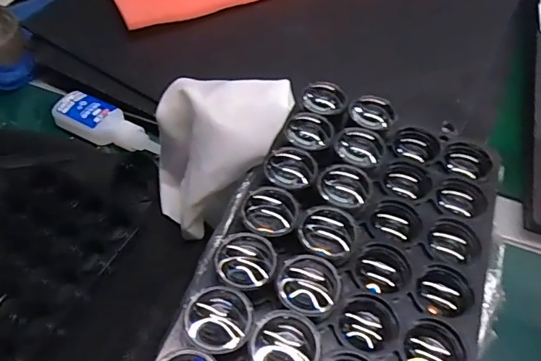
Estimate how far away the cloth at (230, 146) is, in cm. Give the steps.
Edges: (193, 78), (193, 240)
True size: about 10.1 cm
Apparent size = 240 - 78 = 162 px
Focal length: about 480 px
Depth = focal length * true size / apparent size = 480 * 10.1 / 162 = 29.9 cm
